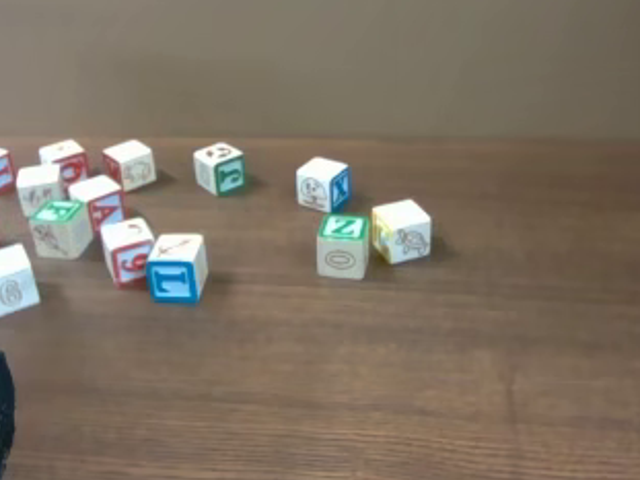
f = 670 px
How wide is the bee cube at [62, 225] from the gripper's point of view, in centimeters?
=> 3.7 centimeters
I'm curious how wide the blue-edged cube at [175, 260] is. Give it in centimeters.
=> 3.6 centimeters
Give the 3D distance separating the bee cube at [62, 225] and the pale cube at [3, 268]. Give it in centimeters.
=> 5.9 centimeters
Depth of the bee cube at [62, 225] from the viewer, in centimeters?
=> 45.4 centimeters
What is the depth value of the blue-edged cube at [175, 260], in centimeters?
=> 40.9 centimeters
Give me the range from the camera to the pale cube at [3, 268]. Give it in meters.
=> 0.401 meters
